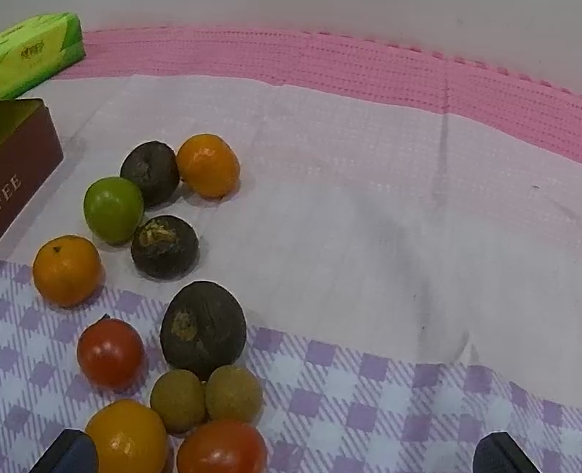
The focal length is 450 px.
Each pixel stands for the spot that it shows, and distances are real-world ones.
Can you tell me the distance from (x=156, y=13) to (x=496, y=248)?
0.49 metres

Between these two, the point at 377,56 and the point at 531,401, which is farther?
the point at 377,56

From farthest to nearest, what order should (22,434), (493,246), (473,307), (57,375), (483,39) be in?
1. (483,39)
2. (493,246)
3. (473,307)
4. (57,375)
5. (22,434)

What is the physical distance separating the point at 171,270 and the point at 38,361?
3.35 inches

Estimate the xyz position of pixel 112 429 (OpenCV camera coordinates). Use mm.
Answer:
(-66, 69, 143)

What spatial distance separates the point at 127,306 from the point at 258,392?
89mm

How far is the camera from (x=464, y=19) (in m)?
0.43

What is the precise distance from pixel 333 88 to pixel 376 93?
39 millimetres

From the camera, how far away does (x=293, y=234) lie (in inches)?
10.04

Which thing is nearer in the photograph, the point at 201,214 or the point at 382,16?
the point at 201,214

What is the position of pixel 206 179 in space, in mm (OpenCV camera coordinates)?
(-49, -35, 261)

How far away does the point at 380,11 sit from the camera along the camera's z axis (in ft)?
1.48

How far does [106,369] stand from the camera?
17.1 centimetres

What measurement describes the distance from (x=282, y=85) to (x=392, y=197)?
0.577 ft

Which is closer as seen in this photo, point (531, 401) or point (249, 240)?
point (531, 401)

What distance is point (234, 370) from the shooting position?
0.17 metres

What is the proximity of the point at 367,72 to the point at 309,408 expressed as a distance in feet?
1.12

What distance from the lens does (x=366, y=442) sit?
6.73 inches

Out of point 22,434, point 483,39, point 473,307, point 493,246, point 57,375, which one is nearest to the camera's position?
point 22,434

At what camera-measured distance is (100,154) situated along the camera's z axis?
0.31 metres

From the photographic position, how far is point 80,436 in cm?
9.2

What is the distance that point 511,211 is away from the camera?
0.28 metres

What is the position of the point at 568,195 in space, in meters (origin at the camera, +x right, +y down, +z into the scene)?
(0.211, -0.038, 0.294)
